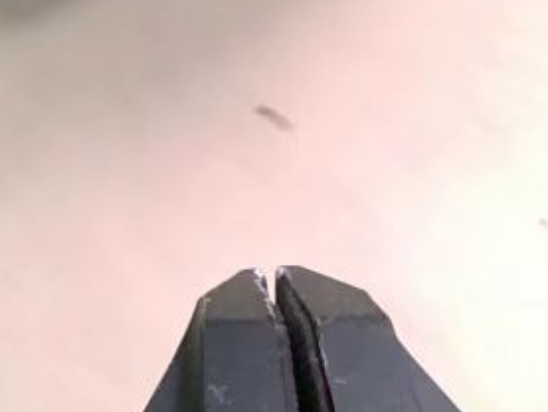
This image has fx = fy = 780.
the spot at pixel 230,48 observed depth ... 12.0 centimetres
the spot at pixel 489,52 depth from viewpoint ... 12.7 centimetres
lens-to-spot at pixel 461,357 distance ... 12.1 centimetres
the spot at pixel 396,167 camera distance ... 12.3 centimetres
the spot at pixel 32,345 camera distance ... 11.1 centimetres
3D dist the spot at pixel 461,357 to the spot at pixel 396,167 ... 3.1 centimetres
